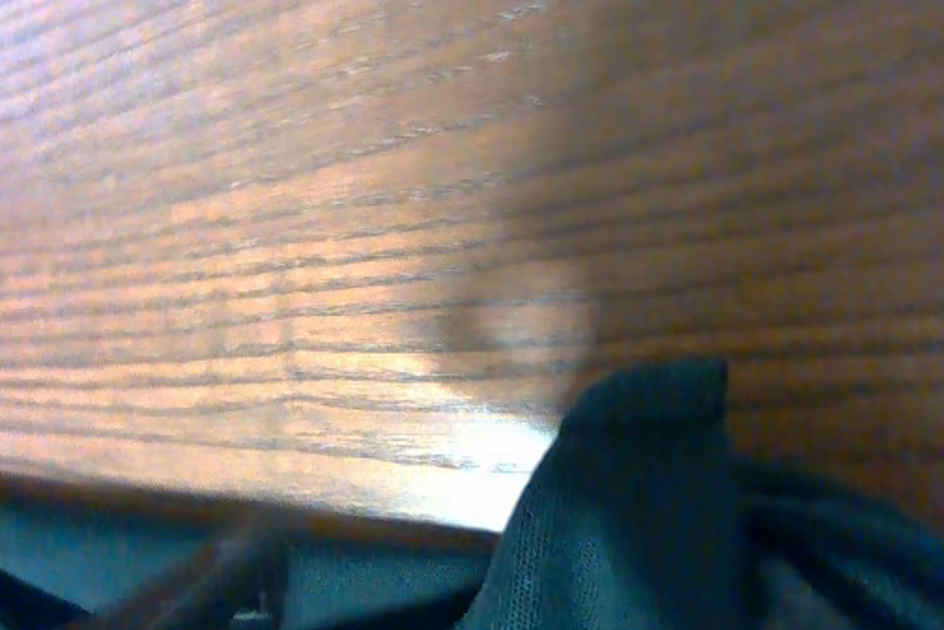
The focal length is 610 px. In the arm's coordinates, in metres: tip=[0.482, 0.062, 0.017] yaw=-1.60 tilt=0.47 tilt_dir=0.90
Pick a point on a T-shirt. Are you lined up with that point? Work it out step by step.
T-shirt: pixel (643, 505)
Spot straight below the gripper: (510, 550)
Gap right in the picture ~ 0.020 m
Gap up in the picture ~ 0.011 m
Picture right, in the arm's axes = (cos(yaw), sin(yaw)) = (cos(-1.60), sin(-1.60)) = (-0.029, -1.000)
Picture up, in the arm's axes = (-sin(yaw), cos(yaw)) = (1.000, -0.029)
Move = gap right * picture right + gap up * picture up = 0.020 * (-0.029, -1.000) + 0.011 * (1.000, -0.029) = (0.010, -0.020) m
Goal = tip + move = (0.482, 0.062) + (0.010, -0.020) = (0.492, 0.042) m
Length of the move = sqrt(0.010**2 + (-0.020)**2) = 0.022 m
Lined up (within 0.02 m)? 0.022 >= 0.02, so no
